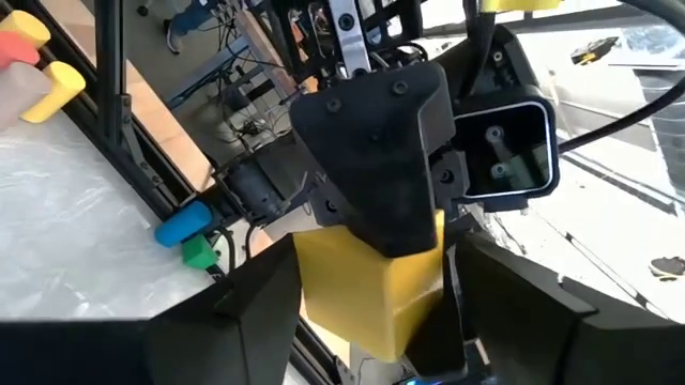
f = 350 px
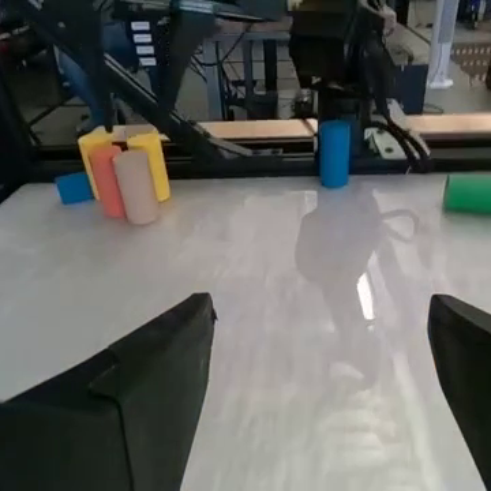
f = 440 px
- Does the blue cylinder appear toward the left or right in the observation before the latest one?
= left
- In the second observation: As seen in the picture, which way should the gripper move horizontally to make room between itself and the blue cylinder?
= left
